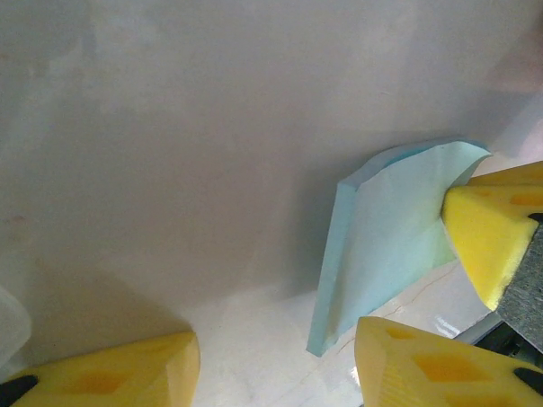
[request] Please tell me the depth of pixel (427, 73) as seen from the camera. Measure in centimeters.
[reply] approx. 9cm
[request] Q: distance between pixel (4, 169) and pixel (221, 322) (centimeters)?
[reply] approx. 6cm
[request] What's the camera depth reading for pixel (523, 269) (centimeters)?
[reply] approx. 11cm
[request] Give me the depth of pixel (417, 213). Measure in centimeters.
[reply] approx. 12cm
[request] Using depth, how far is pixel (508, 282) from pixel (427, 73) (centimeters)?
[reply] approx. 7cm
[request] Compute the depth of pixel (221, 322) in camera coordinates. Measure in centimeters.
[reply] approx. 9cm
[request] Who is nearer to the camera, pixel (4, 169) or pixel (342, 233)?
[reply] pixel (4, 169)
